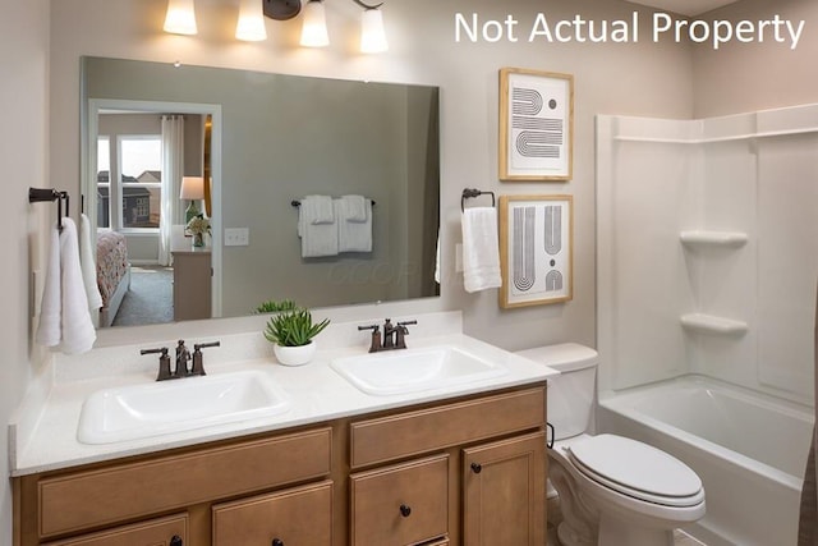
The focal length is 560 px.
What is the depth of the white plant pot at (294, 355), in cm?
196.5
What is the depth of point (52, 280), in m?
1.419
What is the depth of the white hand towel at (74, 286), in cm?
144.6
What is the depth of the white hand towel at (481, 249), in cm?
235.4
